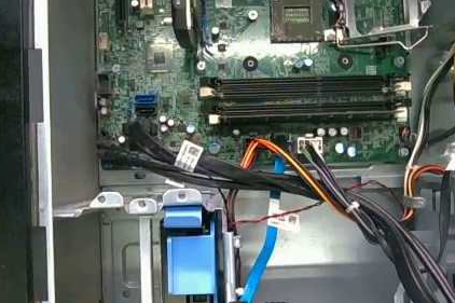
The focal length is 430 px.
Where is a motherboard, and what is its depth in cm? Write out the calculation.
Location: (233, 4)
Endpoints: (97, 29), (397, 29)
Apparent span = 397 - 97 = 300 px
Actual span ≈ 23.2 cm
Distance from the camera = focal length × actual span / apparent span = 430 × 23.2 / 300 = 33.3 cm
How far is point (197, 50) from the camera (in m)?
0.339
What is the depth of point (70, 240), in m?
0.273
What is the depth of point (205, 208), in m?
0.199
